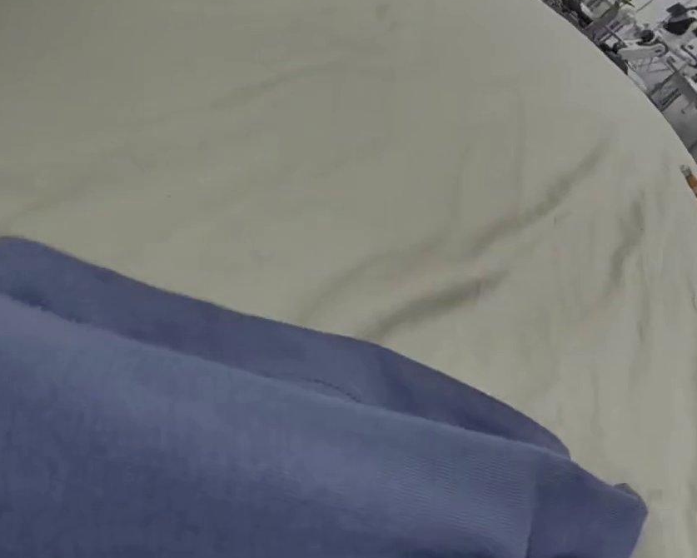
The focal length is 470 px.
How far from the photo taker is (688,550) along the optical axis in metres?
0.140

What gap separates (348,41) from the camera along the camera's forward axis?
9.92 inches

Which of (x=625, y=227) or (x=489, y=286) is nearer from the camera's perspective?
(x=489, y=286)

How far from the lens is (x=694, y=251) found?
0.382 metres

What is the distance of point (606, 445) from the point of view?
15.6 centimetres

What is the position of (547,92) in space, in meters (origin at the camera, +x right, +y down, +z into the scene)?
(0.165, -0.180, 0.395)

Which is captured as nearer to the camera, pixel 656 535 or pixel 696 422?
pixel 656 535

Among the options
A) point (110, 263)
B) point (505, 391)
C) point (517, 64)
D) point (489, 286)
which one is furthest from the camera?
point (517, 64)

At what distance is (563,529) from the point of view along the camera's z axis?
0.086 metres

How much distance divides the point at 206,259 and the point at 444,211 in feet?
0.341

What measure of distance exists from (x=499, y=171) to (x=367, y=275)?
0.415 feet

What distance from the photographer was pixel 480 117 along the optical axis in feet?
0.905

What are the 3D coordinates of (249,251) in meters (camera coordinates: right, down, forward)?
(-0.029, -0.009, 0.142)

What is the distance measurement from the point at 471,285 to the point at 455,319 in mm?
22

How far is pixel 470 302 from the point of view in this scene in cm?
17.1

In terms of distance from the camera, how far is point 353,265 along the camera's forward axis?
6.17 inches

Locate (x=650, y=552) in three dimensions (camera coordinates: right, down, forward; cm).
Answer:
(11.2, 10.4, 13.2)

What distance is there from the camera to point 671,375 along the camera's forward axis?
215 mm

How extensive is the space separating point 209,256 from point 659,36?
17.353 ft

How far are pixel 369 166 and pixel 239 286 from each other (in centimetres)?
8.3

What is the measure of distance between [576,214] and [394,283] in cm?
16.4

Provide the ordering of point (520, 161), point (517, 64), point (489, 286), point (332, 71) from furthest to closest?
point (517, 64) > point (520, 161) > point (332, 71) > point (489, 286)

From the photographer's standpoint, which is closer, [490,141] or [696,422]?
[696,422]
